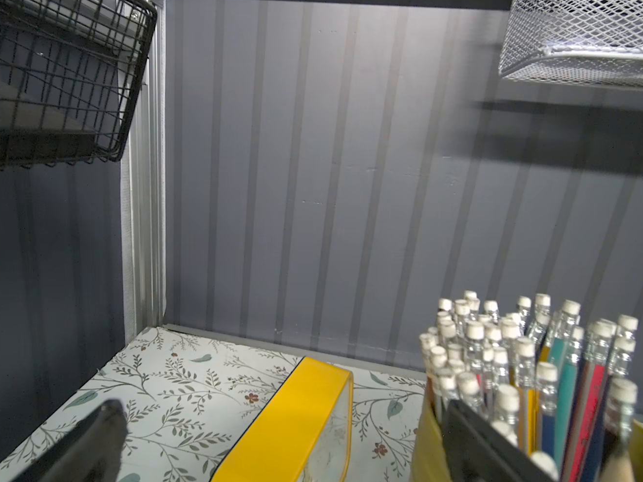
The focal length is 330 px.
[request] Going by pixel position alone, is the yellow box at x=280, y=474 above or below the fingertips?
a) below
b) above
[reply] a) below
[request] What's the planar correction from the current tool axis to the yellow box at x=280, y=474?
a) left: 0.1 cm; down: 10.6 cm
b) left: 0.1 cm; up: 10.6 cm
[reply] a) left: 0.1 cm; down: 10.6 cm
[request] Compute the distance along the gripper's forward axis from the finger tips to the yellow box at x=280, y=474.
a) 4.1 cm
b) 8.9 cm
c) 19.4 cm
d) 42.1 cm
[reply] a) 4.1 cm
